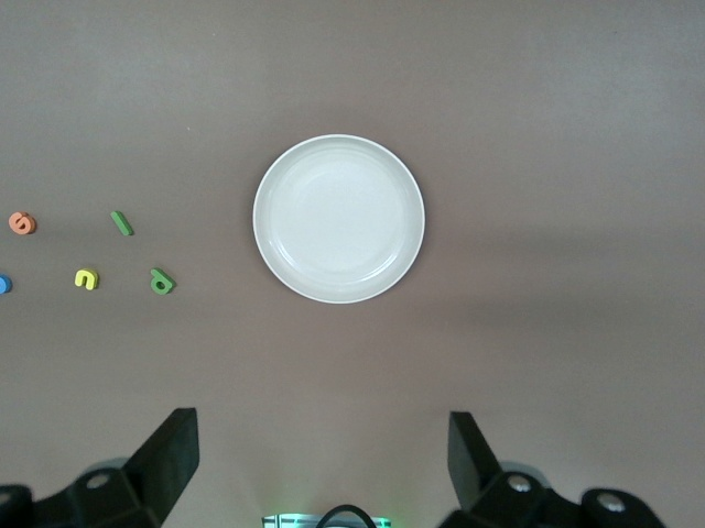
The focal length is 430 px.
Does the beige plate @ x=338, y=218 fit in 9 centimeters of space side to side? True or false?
False
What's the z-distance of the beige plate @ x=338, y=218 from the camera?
515 millimeters
